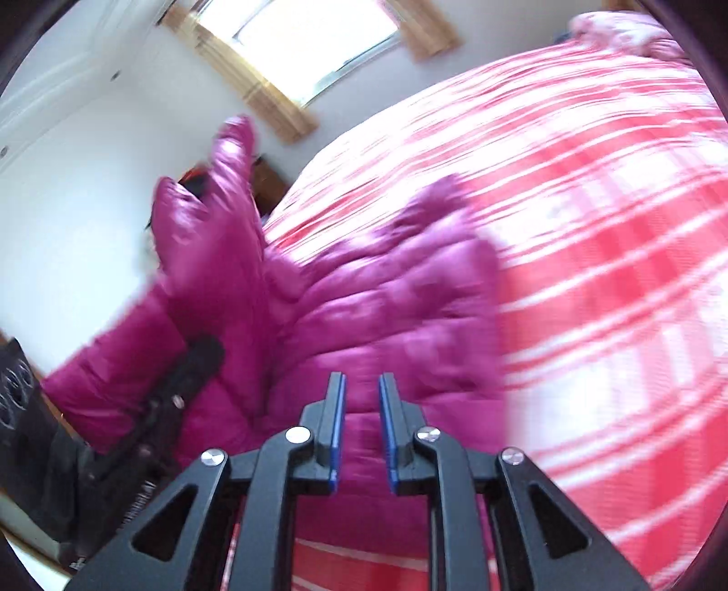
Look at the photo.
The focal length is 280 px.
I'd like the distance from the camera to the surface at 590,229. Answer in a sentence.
In this image, the depth of the surface at 590,229 is roughly 16 cm.

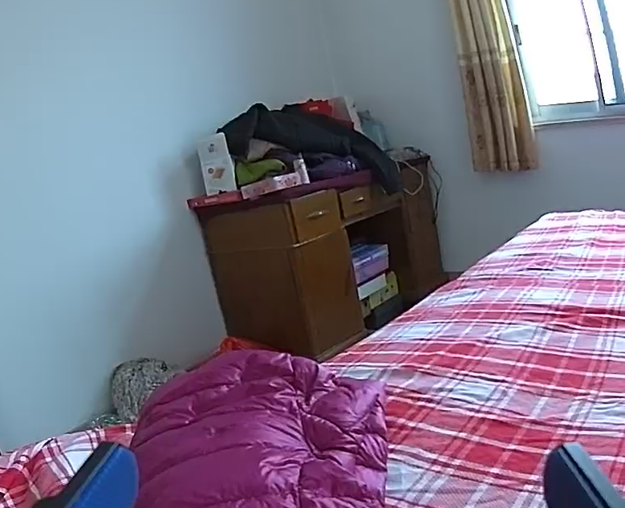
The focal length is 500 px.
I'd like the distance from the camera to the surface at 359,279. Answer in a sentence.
In this image, the depth of the surface at 359,279 is roughly 227 cm.

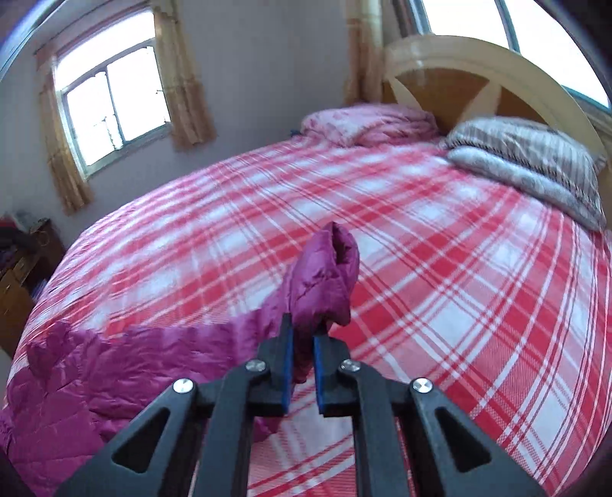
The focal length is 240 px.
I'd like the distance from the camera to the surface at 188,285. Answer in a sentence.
In this image, the depth of the surface at 188,285 is roughly 35 cm.

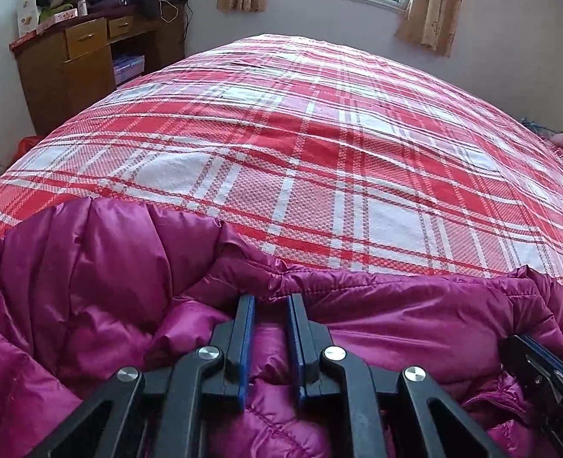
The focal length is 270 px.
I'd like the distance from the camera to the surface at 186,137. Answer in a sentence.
In this image, the depth of the surface at 186,137 is roughly 21 cm.

